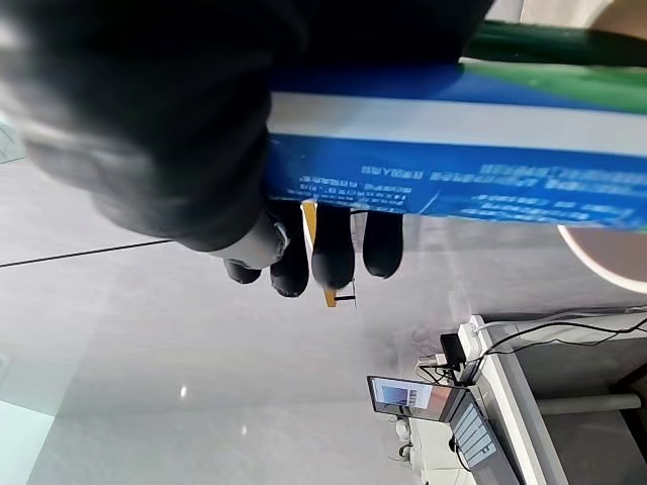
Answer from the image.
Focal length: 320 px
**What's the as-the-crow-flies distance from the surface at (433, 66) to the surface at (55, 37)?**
7.4 centimetres

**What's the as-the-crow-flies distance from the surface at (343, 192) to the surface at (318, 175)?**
0.8 centimetres

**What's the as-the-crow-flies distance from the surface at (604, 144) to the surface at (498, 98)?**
2.5 centimetres

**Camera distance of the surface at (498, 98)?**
7.3 centimetres

